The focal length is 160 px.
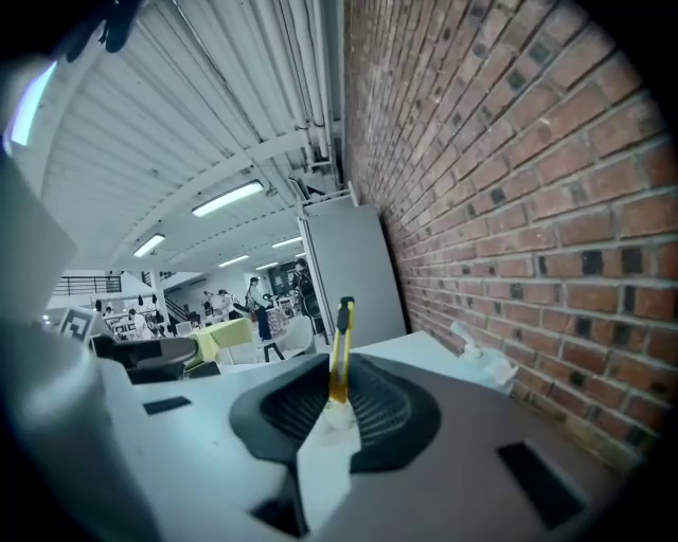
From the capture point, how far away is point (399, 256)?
40.98 inches

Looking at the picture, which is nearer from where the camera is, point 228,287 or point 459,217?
point 459,217

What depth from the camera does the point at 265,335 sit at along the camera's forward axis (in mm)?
3358

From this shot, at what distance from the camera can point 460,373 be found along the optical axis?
309 mm

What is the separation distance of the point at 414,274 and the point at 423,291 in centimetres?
11.2

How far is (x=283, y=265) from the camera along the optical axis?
13.899 feet

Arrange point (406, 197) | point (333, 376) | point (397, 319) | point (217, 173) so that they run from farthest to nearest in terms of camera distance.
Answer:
1. point (217, 173)
2. point (397, 319)
3. point (406, 197)
4. point (333, 376)

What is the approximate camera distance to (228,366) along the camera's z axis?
2.183 ft

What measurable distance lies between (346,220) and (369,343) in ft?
2.81

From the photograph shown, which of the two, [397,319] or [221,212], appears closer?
[397,319]

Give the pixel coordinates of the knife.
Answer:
(339, 349)

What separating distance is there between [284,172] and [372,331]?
259.9 cm

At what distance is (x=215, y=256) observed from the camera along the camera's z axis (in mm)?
3821

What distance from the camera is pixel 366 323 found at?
1.05 metres

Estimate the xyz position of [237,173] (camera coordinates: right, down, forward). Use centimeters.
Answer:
(-149.3, -147.2, 189.2)

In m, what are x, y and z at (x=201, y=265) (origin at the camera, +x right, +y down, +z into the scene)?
(-4.022, -0.240, 3.831)

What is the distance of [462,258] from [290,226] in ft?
13.55

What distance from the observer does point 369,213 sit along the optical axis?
41.46 inches
